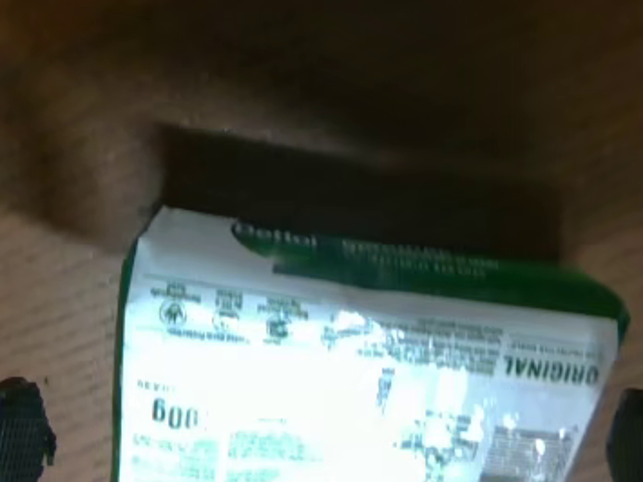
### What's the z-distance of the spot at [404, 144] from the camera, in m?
The camera is 0.117 meters from the spot at [404, 144].

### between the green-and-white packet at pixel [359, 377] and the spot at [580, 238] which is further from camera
The spot at [580, 238] lies farther out.

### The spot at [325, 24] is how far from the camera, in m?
Somewhere near 0.108 meters.

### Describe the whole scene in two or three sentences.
A glossy white and green packet, printed with small text and symbols, lies on a brown surface and catches bright glare. A dark shadow falls on the surface just above it. Dark gripper tips show at the left and right edges of the view.

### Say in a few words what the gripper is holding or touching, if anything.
Nothing; its tips are apart.

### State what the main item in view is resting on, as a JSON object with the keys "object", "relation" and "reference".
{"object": "green and white packet", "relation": "on", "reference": "brown surface"}

